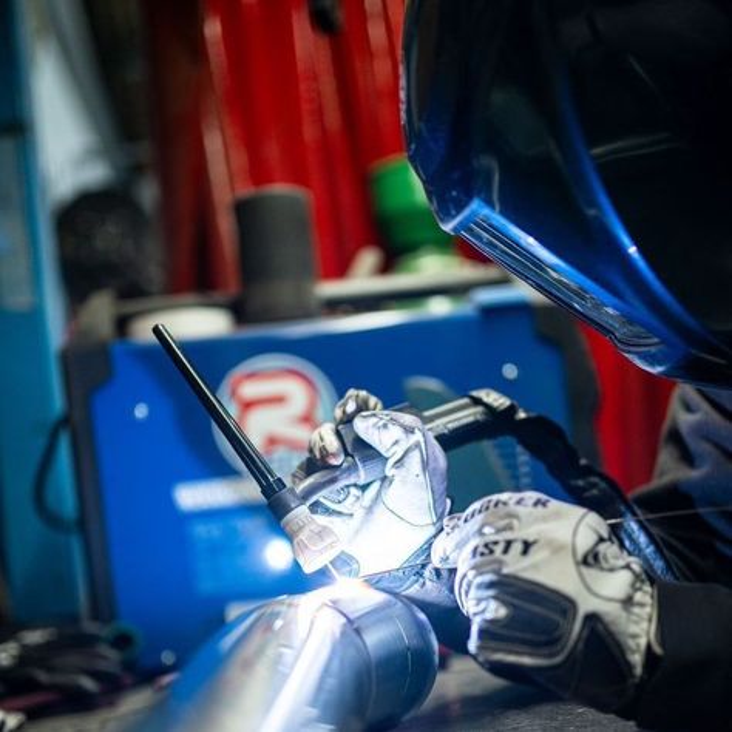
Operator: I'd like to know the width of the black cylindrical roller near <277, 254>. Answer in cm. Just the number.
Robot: 7.5
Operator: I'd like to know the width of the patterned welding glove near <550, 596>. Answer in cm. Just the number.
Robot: 12.8
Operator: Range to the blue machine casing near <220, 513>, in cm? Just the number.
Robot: 132.2
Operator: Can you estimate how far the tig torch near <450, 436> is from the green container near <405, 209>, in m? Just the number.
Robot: 0.962
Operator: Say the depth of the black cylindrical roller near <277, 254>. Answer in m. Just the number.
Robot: 1.440
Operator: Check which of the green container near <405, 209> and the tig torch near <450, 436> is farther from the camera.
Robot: green container
